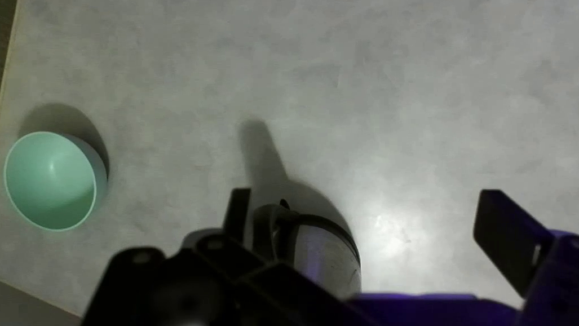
Operator: From the camera's point of view, how much farther is point (114, 243) than the kettle seen at (326, 256)?
Robot: roughly 16.9 cm
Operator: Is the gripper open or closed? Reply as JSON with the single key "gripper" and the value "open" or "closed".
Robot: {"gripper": "open"}
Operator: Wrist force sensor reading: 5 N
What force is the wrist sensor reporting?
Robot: The wrist sensor is reporting a force of 5 N.
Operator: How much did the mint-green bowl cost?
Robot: Can't tell from the photo.
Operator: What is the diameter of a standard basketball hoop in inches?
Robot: A standard basketball hoop is 18 inches in diameter.
Operator: In this image, which is closer: point (407, 80) or point (139, 183)?
Robot: point (407, 80)
Operator: Let me check the distance from the kettle seen at (326, 256) to point (333, 185).
Robot: roughly 12.5 cm
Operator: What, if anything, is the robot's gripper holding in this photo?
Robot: It doesn't appear to be holding anything.
